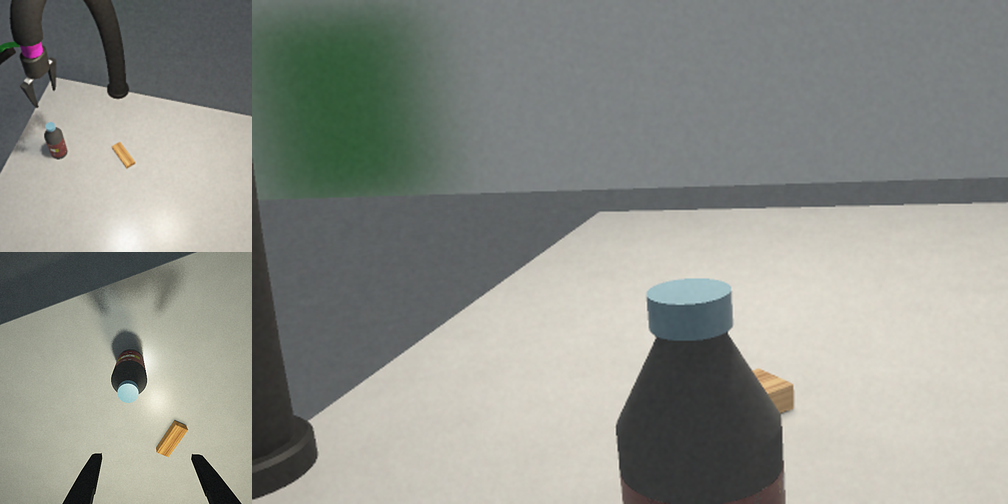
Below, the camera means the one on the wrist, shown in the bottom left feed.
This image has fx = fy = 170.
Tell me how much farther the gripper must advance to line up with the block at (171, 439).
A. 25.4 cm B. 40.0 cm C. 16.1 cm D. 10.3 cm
A. 25.4 cm

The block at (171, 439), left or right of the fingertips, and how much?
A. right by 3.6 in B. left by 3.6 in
A. right by 3.6 in

